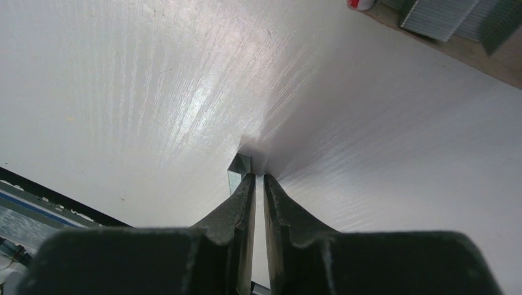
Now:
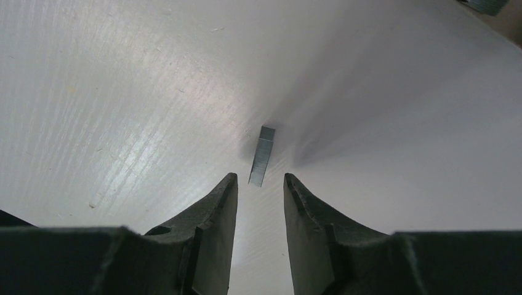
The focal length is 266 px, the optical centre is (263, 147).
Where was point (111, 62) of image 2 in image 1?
[89, 99]
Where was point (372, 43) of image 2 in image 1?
[333, 79]
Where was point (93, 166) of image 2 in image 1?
[111, 173]
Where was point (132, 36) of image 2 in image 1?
[95, 78]
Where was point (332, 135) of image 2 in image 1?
[310, 163]
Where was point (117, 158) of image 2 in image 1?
[126, 169]
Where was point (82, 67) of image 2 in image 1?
[70, 103]
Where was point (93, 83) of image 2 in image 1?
[83, 115]
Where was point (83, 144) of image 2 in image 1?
[97, 158]
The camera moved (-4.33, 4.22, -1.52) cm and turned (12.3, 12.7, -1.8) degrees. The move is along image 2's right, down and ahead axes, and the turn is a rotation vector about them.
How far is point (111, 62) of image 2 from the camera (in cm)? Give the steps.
Match in image 1: (89, 99)
Lens distortion: small
Without the rotation = (89, 99) rotated by (-12.3, -12.7, 1.8) degrees = (-5, 146)
Shift in x = -5 - 111 = -116 px
Pixels from centre = -5 - 263 = -268 px
Depth = (focal length * move right - pixels from centre * move ahead) / shift = (266 * (-4.33) - (-268) * (-1.52)) / (-116) = (-1151.78 - 407.36) / (-116) = -1559.14 / (-116) = 13.4 cm
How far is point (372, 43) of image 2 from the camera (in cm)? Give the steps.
Match in image 1: (333, 79)
Lens distortion: small
Without the rotation = (333, 79) rotated by (-12.3, -12.7, 1.8) degrees = (272, 140)
Shift in x = 272 - 372 = -100 px
Pixels from centre = 272 - 263 = 9 px
Depth = (focal length * move right - pixels from centre * move ahead) / shift = (266 * (-4.33) - 9 * (-1.52)) / (-100) = (-1151.78 - (-13.68)) / (-100) = -1138.1 / (-100) = 11.4 cm
